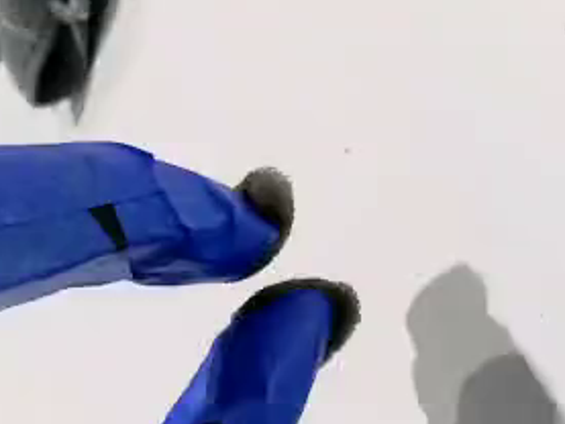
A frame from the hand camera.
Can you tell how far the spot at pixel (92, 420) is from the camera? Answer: The spot at pixel (92, 420) sits about 29.7 cm away.
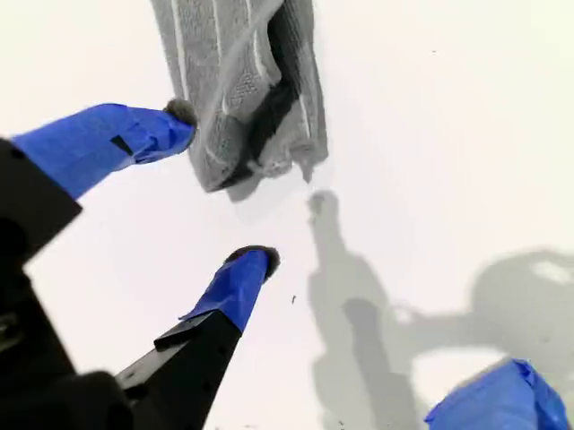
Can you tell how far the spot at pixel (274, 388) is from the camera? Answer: The spot at pixel (274, 388) sits about 27.0 cm away.
